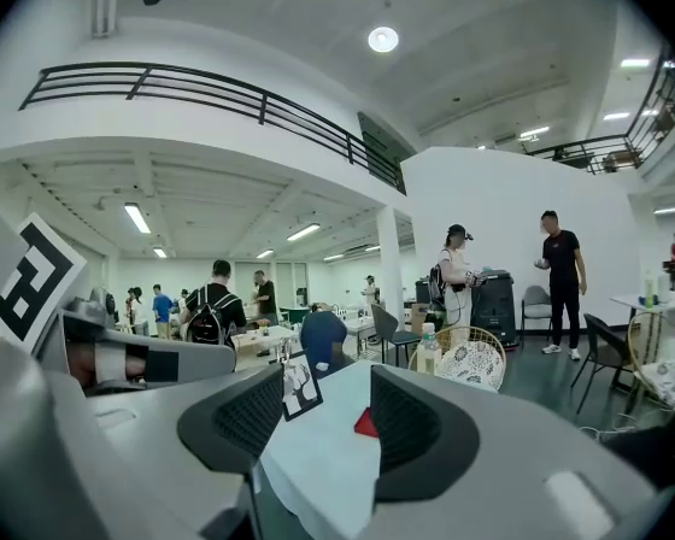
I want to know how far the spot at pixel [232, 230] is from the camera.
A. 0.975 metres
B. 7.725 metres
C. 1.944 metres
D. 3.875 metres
D.
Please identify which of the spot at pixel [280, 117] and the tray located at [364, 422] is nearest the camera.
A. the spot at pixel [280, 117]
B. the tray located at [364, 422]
B.
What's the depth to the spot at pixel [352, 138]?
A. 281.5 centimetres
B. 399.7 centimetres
A.
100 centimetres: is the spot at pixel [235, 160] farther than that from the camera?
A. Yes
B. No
A.
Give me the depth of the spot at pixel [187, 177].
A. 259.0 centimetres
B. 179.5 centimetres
B.
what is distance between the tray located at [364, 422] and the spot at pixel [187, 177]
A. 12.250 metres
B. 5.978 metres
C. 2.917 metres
C.
